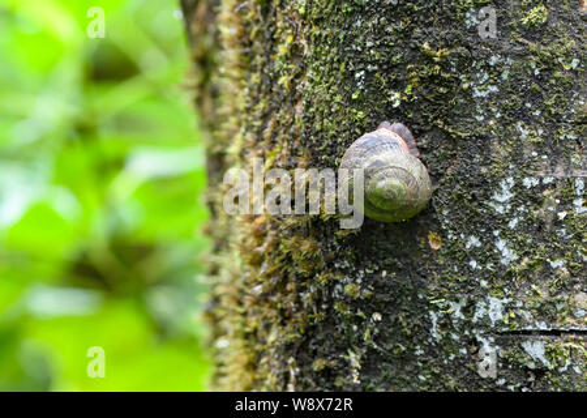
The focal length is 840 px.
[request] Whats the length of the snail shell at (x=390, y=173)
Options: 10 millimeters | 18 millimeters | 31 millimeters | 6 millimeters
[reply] 31 millimeters
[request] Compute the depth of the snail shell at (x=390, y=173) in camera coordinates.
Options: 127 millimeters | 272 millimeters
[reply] 272 millimeters
